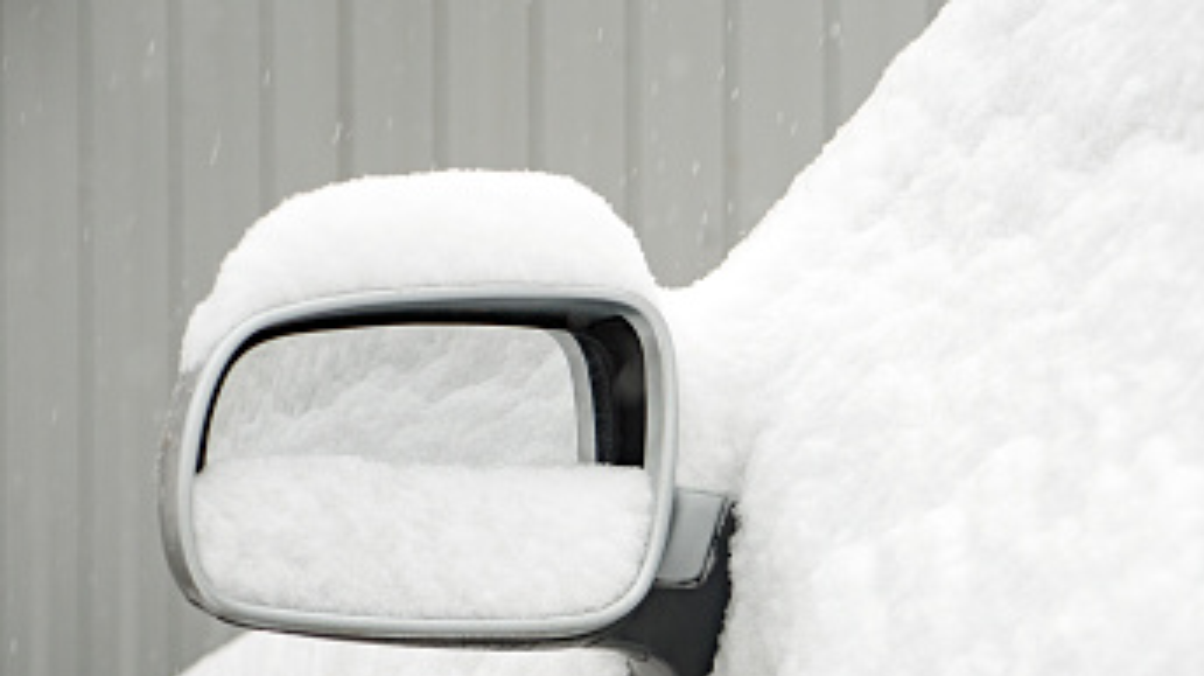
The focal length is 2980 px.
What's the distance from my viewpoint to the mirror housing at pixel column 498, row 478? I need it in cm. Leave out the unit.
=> 135.3
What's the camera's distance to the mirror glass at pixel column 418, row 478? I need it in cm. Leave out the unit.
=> 134.9
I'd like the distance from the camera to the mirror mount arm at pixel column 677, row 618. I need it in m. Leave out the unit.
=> 1.332
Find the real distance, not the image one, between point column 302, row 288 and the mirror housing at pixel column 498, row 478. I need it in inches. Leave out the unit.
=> 4.8
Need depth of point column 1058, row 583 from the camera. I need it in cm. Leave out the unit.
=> 116.1
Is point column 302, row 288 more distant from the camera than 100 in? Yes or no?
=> no
